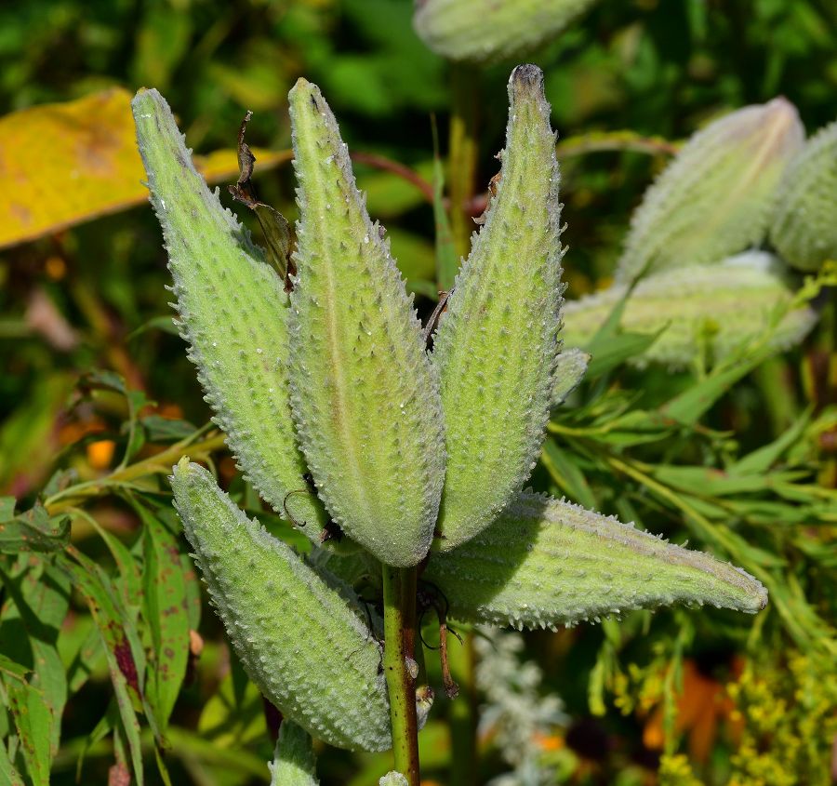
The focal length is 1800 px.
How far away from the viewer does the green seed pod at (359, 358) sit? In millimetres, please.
Maybe 338 mm.
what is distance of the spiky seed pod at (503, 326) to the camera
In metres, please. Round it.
I'd estimate 0.35 m.
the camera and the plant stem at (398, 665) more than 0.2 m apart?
Yes
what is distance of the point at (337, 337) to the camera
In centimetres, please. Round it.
34 cm or so.
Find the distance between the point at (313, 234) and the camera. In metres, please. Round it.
Its depth is about 0.34 m.
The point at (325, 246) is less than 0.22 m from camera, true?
No
